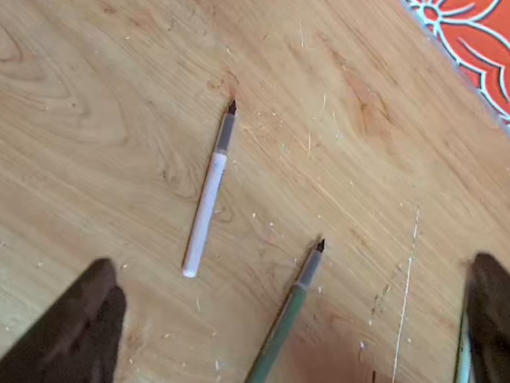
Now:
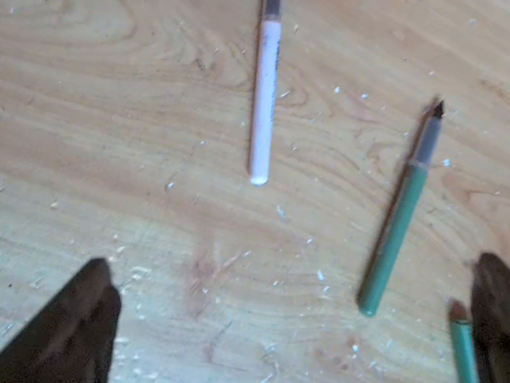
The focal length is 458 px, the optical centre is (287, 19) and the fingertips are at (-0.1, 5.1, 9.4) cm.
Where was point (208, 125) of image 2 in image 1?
[160, 223]
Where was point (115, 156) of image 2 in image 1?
[91, 234]
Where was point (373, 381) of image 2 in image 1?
out of view
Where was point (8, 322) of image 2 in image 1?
out of view
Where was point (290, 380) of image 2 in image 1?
out of view
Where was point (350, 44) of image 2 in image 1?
[268, 182]
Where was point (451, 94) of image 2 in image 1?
[330, 235]
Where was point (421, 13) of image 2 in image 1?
[318, 170]
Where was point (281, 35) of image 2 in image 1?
[225, 165]
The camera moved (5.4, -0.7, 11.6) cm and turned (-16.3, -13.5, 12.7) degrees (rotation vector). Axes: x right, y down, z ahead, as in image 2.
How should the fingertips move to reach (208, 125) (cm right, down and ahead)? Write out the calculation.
In image 1: (160, 223)
Lens distortion: small
Without the rotation = (160, 223) rotated by (16.3, 13.5, -12.7) degrees = (305, 87)
Disparity in x = 305 - 208 = 97 px
Pixels from centre = 305 - 287 = 18 px
Depth = (focal length * move right - pixels from centre * move ahead) / disparity = (458 * 5.4 - 18 * 11.6) / 97 = (2473.2 - 208.8) / 97 = 2264.4 / 97 = 23.3 cm
Right of the camera ≈ -4.0 cm
Down from the camera ≈ 5.0 cm
From the fingertips = (right, down, depth) - fingertips = (-4.0, 5.0, 23.3) - (-0.1, 5.1, 9.4) = (-3.9, -0.1, 13.9) cm
Would the fingertips close on that exact spot? no
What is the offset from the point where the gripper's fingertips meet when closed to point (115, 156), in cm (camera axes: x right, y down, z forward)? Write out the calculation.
In image 1: (91, 234)
Lens distortion: small
Without the rotation = (91, 234) rotated by (16.3, 13.5, -12.7) degrees = (251, 104)
Disparity in x = 251 - 115 = 136 px
Pixels from centre = 251 - 287 = -36 px
Depth = (focal length * move right - pixels from centre * move ahead) / disparity = (458 * 5.4 - (-36) * 11.6) / 136 = (2473.2 - (-417.6)) / 136 = 2890.8 / 136 = 21.3 cm
Right of the camera ≈ -8.0 cm
Down from the camera ≈ 5.9 cm
From the fingertips = (right, down, depth) - fingertips = (-8.0, 5.9, 21.3) - (-0.1, 5.1, 9.4) = (-7.9, 0.8, 11.9) cm
Would the fingertips close on that exact spot? no
